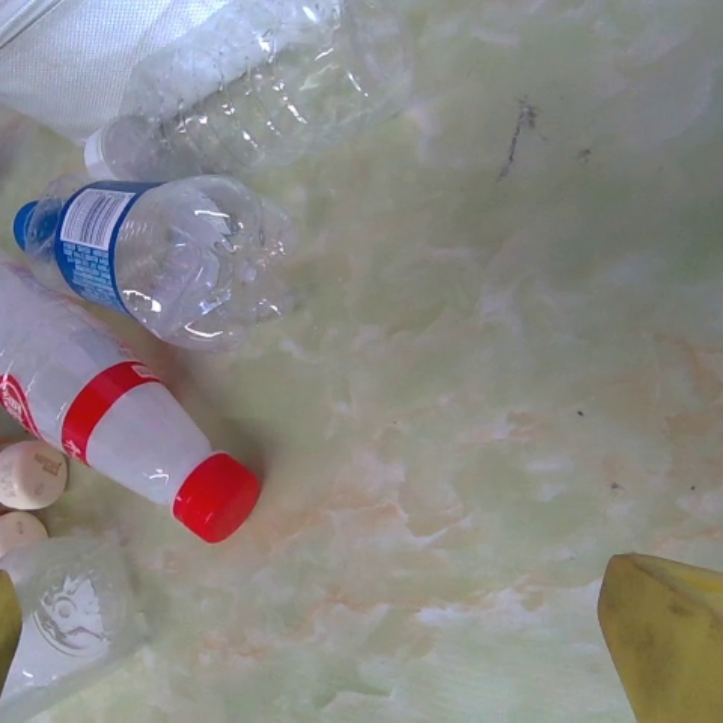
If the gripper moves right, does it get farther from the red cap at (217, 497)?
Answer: yep
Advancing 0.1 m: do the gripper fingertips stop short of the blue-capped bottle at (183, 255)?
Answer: yep
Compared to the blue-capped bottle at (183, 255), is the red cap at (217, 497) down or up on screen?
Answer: down
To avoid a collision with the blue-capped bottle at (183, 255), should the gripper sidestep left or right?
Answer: right
